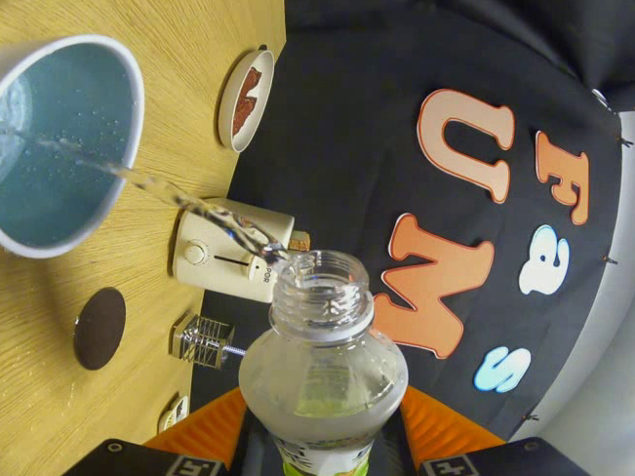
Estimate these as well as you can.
**Compared with the dark round coaster near [99, 328], is the uncapped bottle near [323, 374] farther from the camera?**
no

**Less than 3.6 inches between the lens and the point at [126, 42]?**
no

**Say the depth of the point at [356, 180]. Give it in inches.**
26.8 inches from the camera.

